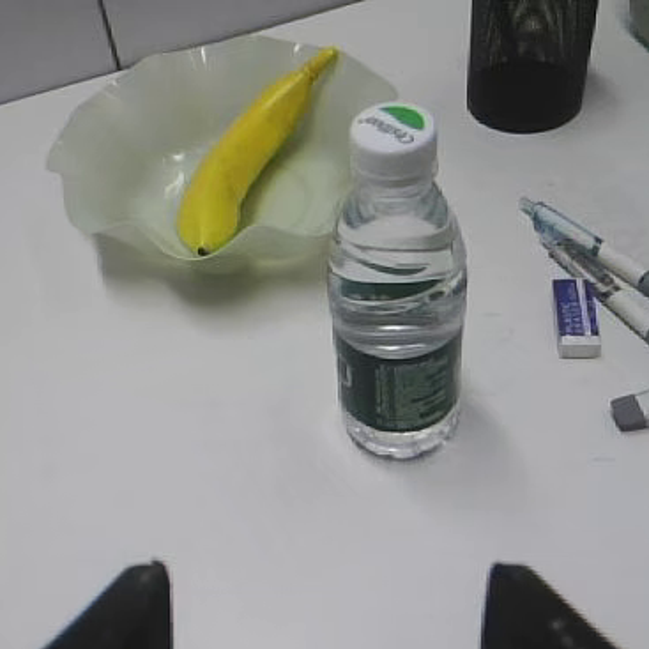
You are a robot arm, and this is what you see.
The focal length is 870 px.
Question: Which sideways nudge to the banana is the risky one with the bottle at <397, 260> nearby, right or left from the camera's view?
A: left
B: right
Answer: B

Question: If I nudge the bottle at <397, 260> away from the banana, which way does it travel in the photo, left or right?
A: right
B: left
Answer: A

Question: If you stood beside the camera facing the same way as the lens, which side is the eraser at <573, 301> on, left or right?
A: left
B: right
Answer: B

Question: Cropping away the lower part of the picture bit by bit, which of the banana or the eraser is the last to remain?
A: the banana
B: the eraser
Answer: A

Question: When painting this scene from back to front, would the bottle at <397, 260> be painted after the banana?
A: no
B: yes
Answer: B

Question: Turning the photo upside down by spinning it 180 degrees, on which side would the eraser appear, right or left?
A: left
B: right
Answer: A

